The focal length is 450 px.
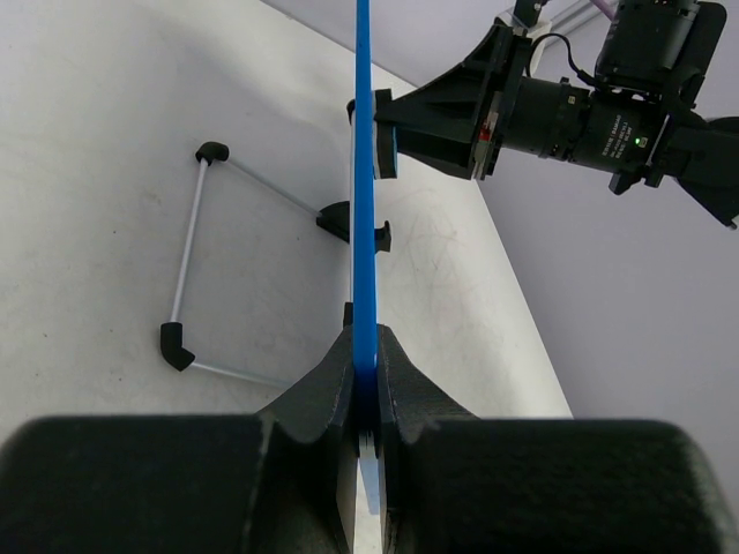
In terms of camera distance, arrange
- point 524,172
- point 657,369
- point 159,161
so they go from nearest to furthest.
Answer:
1. point 159,161
2. point 657,369
3. point 524,172

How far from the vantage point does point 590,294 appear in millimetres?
755

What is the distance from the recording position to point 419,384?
0.314 ft

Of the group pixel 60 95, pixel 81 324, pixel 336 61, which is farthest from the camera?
pixel 336 61

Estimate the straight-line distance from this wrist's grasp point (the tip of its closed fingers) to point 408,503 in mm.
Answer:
96

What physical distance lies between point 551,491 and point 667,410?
84.0 cm

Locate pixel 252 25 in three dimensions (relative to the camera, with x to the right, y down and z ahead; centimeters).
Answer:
(-10.9, -23.5, 40.8)

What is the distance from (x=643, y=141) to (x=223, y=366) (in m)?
0.331

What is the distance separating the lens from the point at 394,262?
0.458m

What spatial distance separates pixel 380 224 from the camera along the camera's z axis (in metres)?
0.465

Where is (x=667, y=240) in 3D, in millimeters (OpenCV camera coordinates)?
(455, -67, 690)

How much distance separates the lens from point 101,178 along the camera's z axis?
23.9 centimetres

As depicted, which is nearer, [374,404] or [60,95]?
[374,404]

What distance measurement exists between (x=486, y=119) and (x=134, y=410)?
0.994 feet

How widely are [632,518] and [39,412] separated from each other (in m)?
0.218

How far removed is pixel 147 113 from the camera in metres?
0.279

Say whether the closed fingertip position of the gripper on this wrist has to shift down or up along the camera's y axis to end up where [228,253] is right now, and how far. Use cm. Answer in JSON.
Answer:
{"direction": "up", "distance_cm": 3.7}

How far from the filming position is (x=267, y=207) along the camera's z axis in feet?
1.096

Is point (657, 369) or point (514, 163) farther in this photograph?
point (514, 163)

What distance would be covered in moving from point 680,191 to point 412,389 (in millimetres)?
758

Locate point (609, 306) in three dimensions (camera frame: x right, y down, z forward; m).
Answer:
(0.390, 0.037, 0.742)

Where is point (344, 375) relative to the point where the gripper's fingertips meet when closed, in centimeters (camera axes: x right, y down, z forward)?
(-0.4, 0.3, -4.8)

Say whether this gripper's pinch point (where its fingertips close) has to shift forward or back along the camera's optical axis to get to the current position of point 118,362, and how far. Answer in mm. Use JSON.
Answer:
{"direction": "forward", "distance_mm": 62}

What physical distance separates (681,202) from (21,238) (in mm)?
792

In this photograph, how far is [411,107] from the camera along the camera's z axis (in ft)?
1.185

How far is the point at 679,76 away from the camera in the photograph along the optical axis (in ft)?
1.016
